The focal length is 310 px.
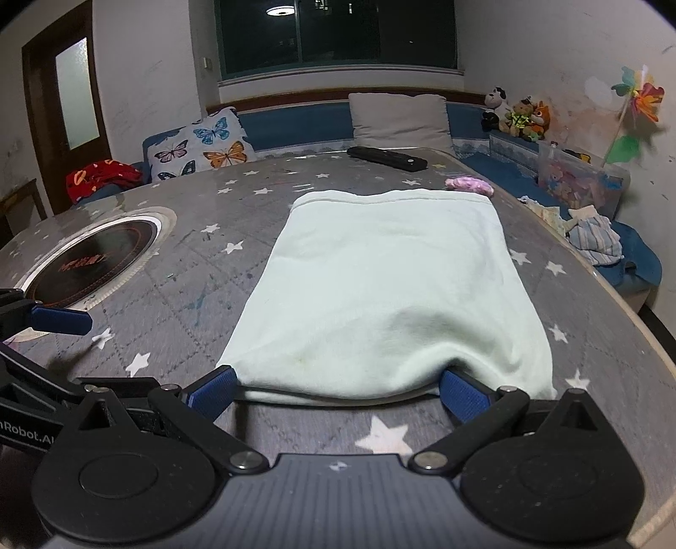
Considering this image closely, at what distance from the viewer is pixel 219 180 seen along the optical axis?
508 millimetres

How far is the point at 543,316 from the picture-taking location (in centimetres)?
18.9

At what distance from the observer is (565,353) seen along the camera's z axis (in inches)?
6.32

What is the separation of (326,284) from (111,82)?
244.3 cm

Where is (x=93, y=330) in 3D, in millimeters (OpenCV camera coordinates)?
(-207, 33, 206)

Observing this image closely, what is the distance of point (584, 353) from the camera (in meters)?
0.157

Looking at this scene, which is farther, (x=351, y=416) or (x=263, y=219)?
(x=263, y=219)

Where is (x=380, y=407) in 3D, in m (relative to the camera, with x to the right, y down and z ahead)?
(0.020, 0.054, 0.139)

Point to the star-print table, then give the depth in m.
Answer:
[178, 296], 0.236 m

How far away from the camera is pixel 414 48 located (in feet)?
6.655

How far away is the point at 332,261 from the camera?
0.191 m

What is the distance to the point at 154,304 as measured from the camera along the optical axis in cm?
23.0

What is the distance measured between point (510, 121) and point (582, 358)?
1.965 metres

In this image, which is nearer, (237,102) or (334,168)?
(334,168)

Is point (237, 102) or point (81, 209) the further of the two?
point (237, 102)

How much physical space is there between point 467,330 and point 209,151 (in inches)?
68.17

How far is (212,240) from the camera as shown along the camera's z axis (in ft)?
1.022

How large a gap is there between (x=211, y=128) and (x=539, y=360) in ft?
6.094
